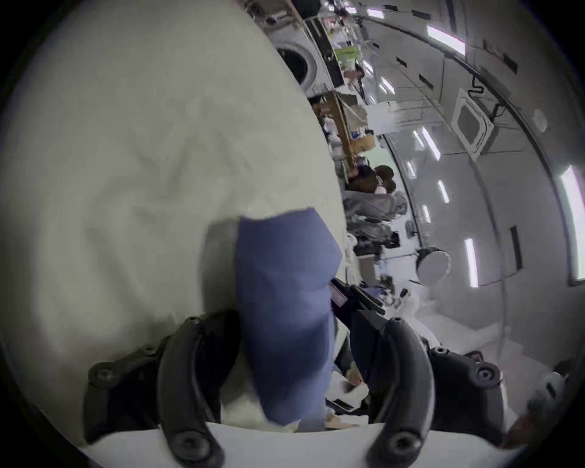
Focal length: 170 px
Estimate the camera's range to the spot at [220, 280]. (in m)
0.100
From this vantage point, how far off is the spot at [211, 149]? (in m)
0.105
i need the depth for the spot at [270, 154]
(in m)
0.195
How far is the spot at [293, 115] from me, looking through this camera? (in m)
0.347
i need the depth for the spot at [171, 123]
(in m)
0.073
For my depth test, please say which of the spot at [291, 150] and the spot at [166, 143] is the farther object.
spot at [291, 150]
